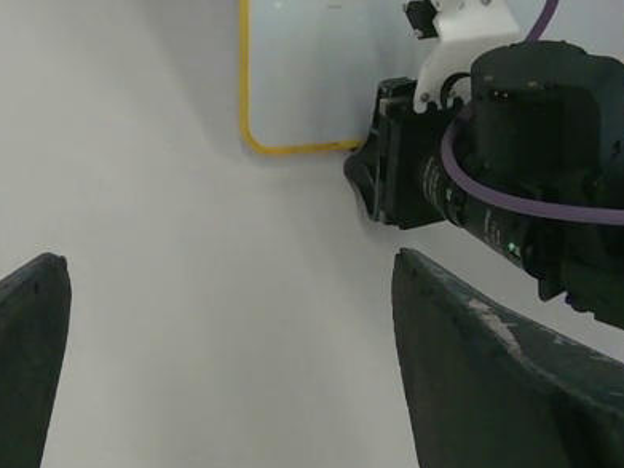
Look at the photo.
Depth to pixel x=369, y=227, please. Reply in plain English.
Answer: From the lens, pixel x=369, y=227 is about 53.6 centimeters away.
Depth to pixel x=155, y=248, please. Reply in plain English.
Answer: From the lens, pixel x=155, y=248 is about 48.0 centimeters away.
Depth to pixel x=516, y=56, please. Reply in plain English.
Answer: From the lens, pixel x=516, y=56 is about 34.9 centimeters away.
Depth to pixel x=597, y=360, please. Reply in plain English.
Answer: From the lens, pixel x=597, y=360 is about 9.6 centimeters away.
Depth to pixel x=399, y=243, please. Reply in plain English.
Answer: From the lens, pixel x=399, y=243 is about 53.4 centimeters away.
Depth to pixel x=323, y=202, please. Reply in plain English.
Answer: From the lens, pixel x=323, y=202 is about 53.6 centimeters away.
